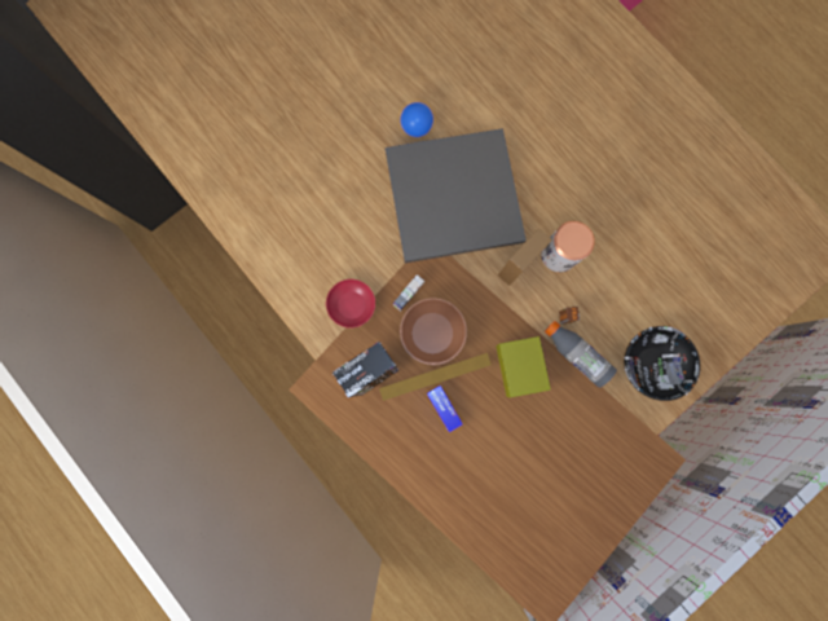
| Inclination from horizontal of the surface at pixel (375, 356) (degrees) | 0 |
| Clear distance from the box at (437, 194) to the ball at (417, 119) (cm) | 1.1 |
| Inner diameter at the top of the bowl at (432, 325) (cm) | 12.0 |
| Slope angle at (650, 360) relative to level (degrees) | 0 |
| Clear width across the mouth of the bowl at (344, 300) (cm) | 9.3 |
